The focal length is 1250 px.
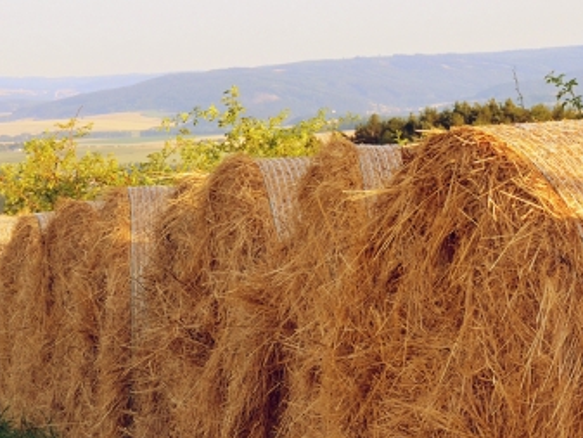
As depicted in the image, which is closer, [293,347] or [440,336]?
[440,336]

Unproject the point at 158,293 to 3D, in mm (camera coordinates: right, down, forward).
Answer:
(-946, 532, 8957)

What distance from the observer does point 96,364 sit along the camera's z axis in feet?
32.1

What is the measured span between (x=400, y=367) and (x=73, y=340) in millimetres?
4787

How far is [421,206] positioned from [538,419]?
1.23 metres

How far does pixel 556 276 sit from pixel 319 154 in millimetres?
2351

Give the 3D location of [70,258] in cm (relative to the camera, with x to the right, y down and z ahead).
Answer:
(-184, 34, 1057)

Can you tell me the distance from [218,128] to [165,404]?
47.0 ft

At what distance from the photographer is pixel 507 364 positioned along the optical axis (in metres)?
5.40

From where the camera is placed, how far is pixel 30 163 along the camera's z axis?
78.2 feet

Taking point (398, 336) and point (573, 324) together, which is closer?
point (573, 324)

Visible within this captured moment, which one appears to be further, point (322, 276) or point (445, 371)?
point (322, 276)

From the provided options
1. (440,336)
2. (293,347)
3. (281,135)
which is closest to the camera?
(440,336)

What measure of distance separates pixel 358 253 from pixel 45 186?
1808 cm

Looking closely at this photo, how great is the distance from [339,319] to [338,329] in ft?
0.19

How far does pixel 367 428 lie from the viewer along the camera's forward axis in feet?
21.2

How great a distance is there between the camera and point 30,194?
23.8m

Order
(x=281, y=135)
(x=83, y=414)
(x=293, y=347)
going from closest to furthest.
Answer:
(x=293, y=347) < (x=83, y=414) < (x=281, y=135)

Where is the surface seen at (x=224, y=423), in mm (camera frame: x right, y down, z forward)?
(-416, 1261, 7694)

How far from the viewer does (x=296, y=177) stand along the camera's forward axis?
26.0 feet

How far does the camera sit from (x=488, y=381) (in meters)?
5.56

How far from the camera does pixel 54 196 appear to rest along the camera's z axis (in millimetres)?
23537

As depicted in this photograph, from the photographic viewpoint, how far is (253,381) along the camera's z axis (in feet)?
24.6
